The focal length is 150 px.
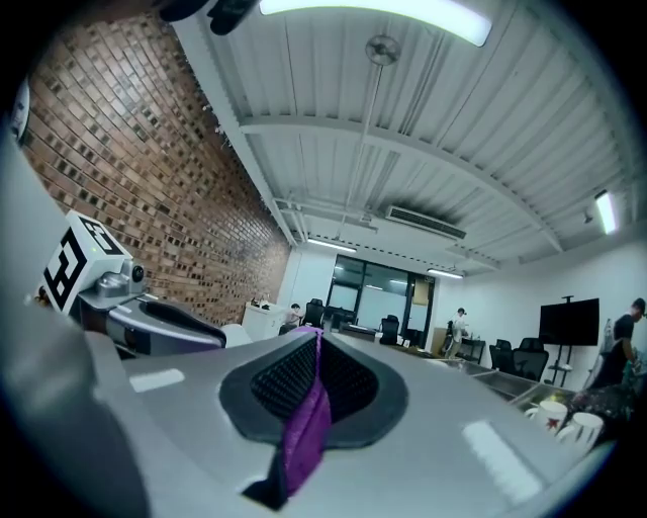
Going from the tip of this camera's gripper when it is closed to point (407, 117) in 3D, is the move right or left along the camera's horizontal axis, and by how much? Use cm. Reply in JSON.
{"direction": "right", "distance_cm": 94.3}

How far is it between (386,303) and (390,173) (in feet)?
11.711

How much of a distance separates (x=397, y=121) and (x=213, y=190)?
7.432 ft

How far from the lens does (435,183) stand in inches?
78.23

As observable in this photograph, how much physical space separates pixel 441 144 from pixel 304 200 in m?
2.498

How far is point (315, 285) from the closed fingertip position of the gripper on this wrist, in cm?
428.5

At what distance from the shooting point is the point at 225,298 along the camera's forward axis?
1886 millimetres

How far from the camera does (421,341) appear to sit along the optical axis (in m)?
3.547

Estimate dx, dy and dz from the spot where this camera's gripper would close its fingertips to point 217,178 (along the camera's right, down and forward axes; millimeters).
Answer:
(-1248, -809, 1397)

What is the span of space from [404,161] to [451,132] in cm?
72.7

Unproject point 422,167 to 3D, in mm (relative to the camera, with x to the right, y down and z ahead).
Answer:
(1372, -1072, 1831)

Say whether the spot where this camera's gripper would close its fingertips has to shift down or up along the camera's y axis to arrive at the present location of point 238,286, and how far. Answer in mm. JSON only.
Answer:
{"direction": "down", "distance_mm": 631}

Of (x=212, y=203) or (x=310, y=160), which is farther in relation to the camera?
(x=310, y=160)

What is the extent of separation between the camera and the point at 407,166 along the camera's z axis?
6.234 ft

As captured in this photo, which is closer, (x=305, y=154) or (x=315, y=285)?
(x=305, y=154)

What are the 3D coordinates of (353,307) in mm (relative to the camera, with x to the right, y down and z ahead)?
(803, 1814, 4131)

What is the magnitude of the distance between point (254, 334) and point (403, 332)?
3.850 meters

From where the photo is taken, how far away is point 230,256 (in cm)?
194.6

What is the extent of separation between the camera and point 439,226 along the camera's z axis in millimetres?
2532

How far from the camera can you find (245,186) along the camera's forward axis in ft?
6.723

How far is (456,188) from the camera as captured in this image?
1892 millimetres

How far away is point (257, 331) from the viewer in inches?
87.61

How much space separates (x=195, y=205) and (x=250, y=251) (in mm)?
1253

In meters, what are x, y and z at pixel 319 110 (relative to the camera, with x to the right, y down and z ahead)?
(-0.061, -1.567, 1.482)

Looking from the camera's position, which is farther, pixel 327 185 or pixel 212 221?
pixel 327 185

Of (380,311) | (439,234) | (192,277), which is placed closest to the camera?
(192,277)

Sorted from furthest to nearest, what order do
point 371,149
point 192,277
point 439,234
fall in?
point 439,234 → point 371,149 → point 192,277
